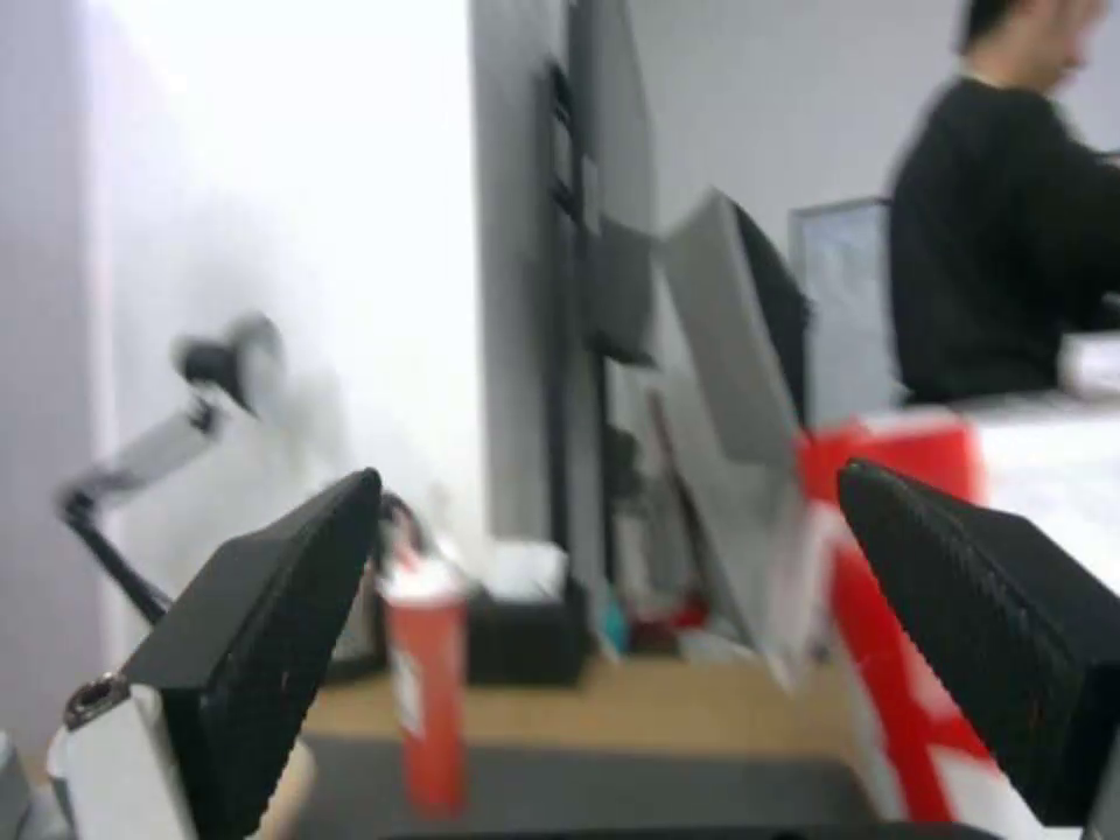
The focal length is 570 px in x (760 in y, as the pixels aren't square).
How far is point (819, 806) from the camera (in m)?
0.560
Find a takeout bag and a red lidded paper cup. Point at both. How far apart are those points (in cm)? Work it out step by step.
Takeout bag: pixel (877, 648), depth ≈ 41.0 cm
Red lidded paper cup: pixel (427, 683), depth ≈ 57.0 cm
Gap in the image plane ≈ 37.3 cm
Depth gap = 57.0 − 41.0 = 16.0 cm
Distance = √(gap in the image plane² + depth gap²) = √(37.3² + 16.0²) = 40.6 cm
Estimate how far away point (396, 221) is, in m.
1.008
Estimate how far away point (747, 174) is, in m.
3.075
